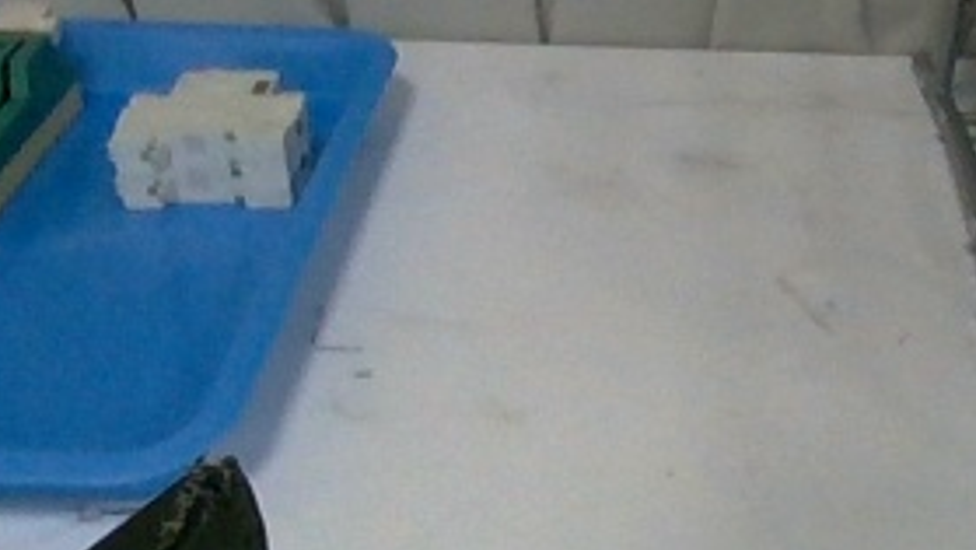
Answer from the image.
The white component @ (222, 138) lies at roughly 0.615 meters from the camera.
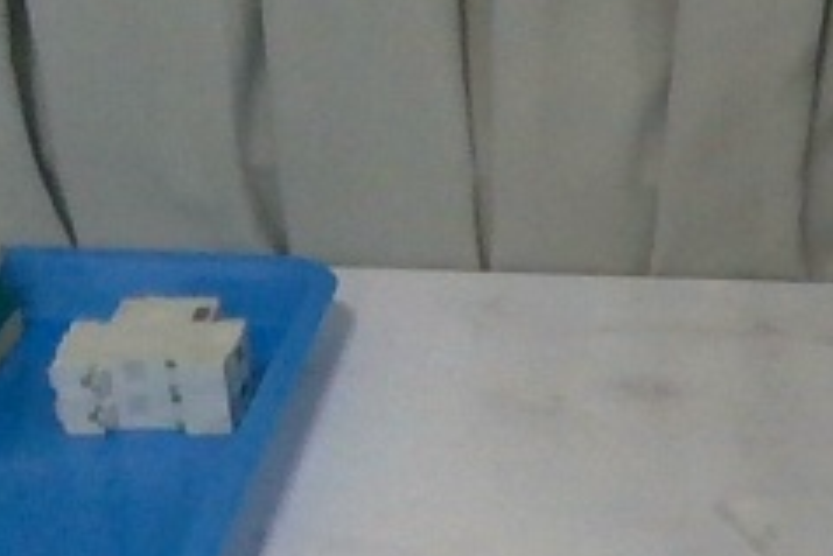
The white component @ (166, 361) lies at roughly 0.618 meters from the camera.
